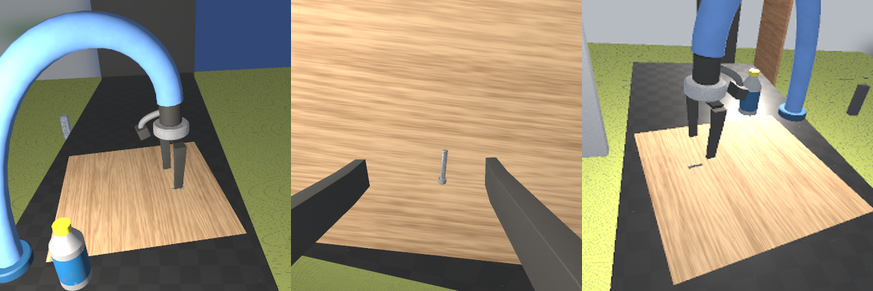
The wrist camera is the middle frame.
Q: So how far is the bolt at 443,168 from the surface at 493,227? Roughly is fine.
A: 87 mm.
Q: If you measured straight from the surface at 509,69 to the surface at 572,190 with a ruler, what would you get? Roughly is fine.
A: 129 mm.
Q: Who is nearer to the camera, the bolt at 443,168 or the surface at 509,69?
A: The surface at 509,69.
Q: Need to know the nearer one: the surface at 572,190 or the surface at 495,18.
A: The surface at 495,18.
